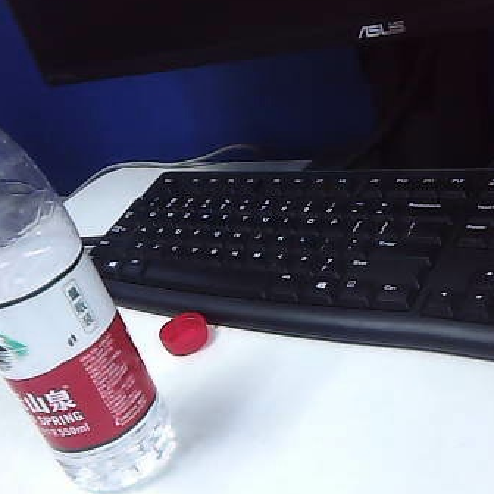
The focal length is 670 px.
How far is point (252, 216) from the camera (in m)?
0.502
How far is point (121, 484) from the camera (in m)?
0.353
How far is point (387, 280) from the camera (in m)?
0.402
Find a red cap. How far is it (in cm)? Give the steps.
Pixel: (185, 334)
Opposite edges: (165, 347), (205, 320)
Size in the image = sqrt((205 - 165)^2 + (347 - 320)^2) = 48 px
Actual size: about 3.3 cm
Depth = focal length * actual size / size in the image = 670 * 3.3 / 48 = 46.1 cm
